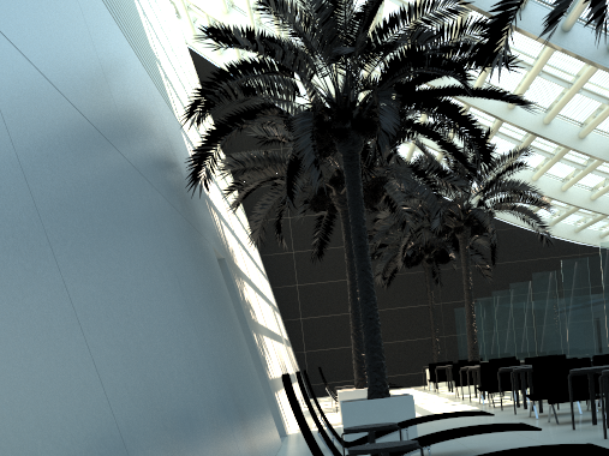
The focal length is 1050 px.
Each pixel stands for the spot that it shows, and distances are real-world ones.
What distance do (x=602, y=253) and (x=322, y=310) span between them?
75.1 ft

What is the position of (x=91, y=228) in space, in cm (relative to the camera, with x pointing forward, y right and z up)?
(683, -133, -2)

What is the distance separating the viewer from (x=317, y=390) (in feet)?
128

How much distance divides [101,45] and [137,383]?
5.87 m

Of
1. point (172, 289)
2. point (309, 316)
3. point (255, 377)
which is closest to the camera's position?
point (172, 289)

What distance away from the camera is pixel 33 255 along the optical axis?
5029 mm

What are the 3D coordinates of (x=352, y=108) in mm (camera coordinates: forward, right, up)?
(14935, 662, 1557)

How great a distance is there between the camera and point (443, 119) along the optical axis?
1609cm

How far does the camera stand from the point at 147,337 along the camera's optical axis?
7327 millimetres

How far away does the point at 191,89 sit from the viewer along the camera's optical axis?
100 feet

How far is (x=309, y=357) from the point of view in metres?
39.2

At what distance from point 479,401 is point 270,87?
10.1 meters

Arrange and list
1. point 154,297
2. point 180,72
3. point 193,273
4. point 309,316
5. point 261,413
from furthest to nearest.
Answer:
point 309,316 → point 180,72 → point 261,413 → point 193,273 → point 154,297

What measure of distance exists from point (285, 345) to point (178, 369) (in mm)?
26191

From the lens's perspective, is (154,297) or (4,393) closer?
(4,393)

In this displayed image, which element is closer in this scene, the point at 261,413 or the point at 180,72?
the point at 261,413

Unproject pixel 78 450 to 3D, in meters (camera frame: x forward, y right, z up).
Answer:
(4.43, -0.97, -0.93)

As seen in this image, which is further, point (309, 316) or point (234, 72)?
point (309, 316)

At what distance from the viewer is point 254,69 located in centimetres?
1503

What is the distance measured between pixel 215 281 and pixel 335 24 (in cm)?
371

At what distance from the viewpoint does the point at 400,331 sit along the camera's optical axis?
3922cm

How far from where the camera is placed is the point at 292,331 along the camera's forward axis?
1548 inches

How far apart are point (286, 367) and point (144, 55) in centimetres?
1272
